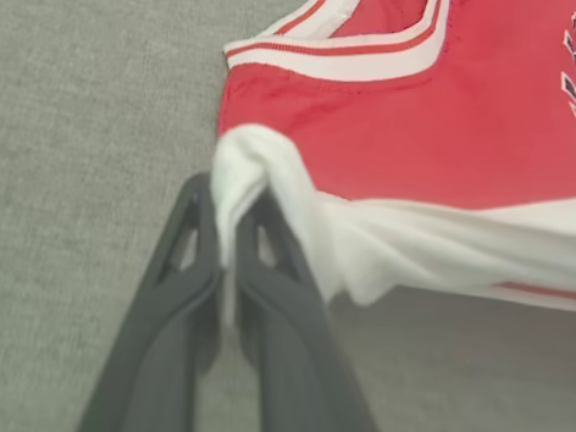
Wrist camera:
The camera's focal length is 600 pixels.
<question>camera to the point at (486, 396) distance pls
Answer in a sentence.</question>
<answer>The camera sees the point at (486, 396) at a depth of 19.3 cm.</answer>
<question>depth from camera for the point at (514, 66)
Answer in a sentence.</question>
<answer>The distance from the camera to the point at (514, 66) is 27.7 cm.</answer>
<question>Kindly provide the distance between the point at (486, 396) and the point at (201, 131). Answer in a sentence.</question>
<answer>The distance of the point at (486, 396) from the point at (201, 131) is about 12.7 cm.</answer>
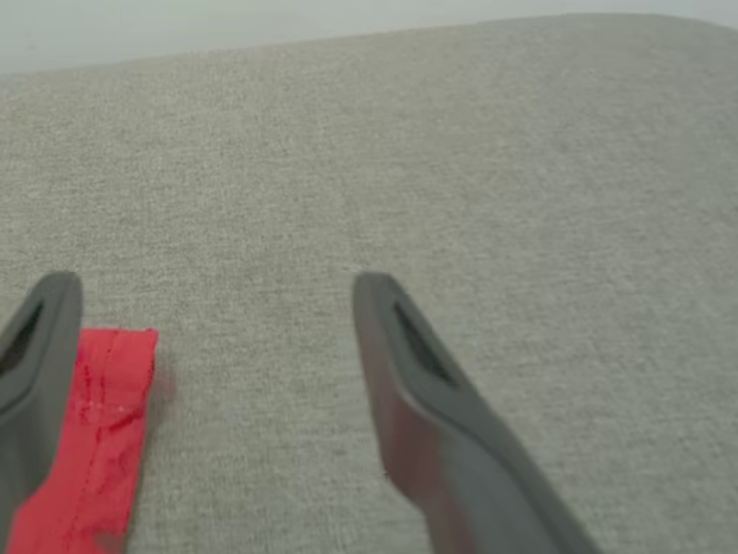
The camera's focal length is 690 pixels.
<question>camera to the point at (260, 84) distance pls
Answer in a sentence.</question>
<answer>The camera sees the point at (260, 84) at a depth of 33.8 cm.</answer>
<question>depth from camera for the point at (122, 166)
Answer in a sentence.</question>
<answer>The distance from the camera to the point at (122, 166) is 27.5 cm.</answer>
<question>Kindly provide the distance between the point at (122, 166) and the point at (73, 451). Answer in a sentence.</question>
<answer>The distance of the point at (122, 166) from the point at (73, 451) is about 14.1 cm.</answer>
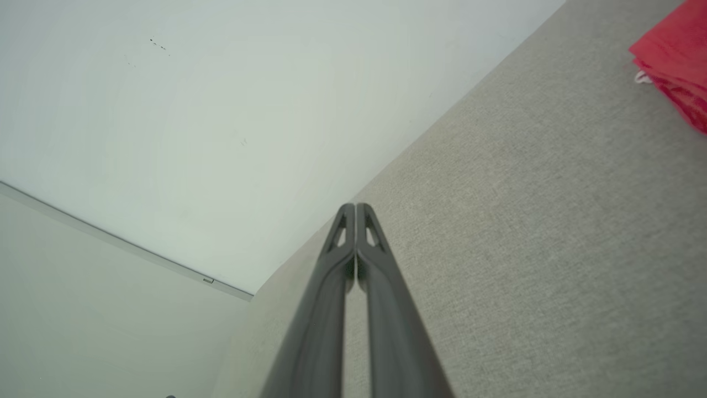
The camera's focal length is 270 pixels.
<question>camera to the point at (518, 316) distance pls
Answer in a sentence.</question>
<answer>The camera sees the point at (518, 316) at a depth of 17.8 cm.</answer>
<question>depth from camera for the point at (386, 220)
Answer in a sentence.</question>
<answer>The distance from the camera to the point at (386, 220) is 37.0 cm.</answer>
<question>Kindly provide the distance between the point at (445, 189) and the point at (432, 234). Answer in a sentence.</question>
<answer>The distance of the point at (445, 189) from the point at (432, 234) is about 5.8 cm.</answer>
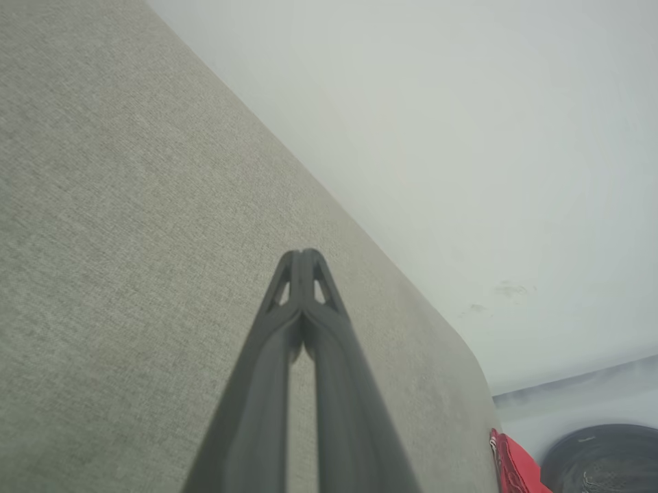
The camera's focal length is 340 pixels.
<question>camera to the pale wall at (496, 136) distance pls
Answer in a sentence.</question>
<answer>The camera sees the pale wall at (496, 136) at a depth of 61.5 cm.</answer>
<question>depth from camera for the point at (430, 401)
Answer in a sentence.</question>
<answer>The distance from the camera to the point at (430, 401) is 40.4 cm.</answer>
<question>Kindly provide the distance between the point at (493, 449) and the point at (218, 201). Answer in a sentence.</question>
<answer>The distance of the point at (493, 449) from the point at (218, 201) is about 52.9 cm.</answer>
